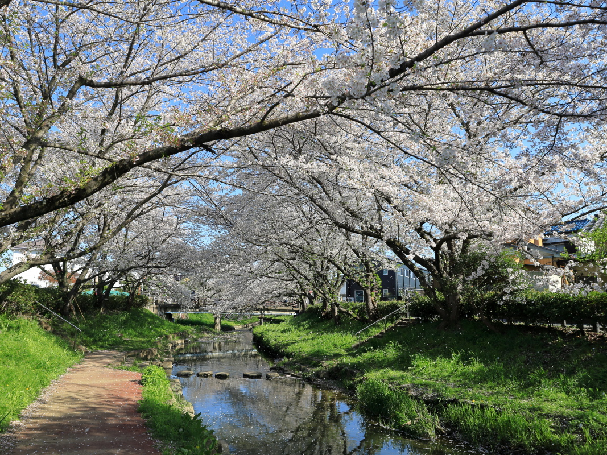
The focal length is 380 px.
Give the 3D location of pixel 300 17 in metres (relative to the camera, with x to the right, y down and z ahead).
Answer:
(-0.05, -2.69, 4.91)

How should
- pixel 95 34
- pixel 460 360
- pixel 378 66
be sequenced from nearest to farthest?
pixel 378 66
pixel 95 34
pixel 460 360

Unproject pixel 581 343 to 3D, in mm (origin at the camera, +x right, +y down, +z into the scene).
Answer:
(6416, 2673, 8995)

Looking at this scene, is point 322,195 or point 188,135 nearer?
point 188,135

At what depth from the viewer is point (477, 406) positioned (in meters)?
7.40

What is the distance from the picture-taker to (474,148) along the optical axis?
7.32 m

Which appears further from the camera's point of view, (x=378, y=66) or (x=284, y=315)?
(x=284, y=315)

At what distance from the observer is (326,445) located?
7.05 meters

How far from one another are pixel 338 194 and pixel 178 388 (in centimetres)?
667

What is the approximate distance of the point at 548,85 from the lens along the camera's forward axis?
4.35m

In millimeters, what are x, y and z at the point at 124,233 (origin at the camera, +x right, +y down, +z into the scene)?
(-8412, 280, 17804)

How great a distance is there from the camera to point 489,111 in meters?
8.22

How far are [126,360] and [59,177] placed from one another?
7090mm

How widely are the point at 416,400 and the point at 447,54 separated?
694 cm

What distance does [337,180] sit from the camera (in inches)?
369

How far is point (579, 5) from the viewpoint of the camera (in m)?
3.49

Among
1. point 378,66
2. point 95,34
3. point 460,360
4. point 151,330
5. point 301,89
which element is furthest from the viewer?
point 151,330

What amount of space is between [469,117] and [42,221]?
10224 millimetres

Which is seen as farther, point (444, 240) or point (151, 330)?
point (151, 330)

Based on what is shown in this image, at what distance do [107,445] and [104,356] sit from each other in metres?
8.82

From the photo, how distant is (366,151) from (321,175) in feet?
4.39

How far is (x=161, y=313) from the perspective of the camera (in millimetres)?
30026

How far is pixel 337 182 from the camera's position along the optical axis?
31.5ft
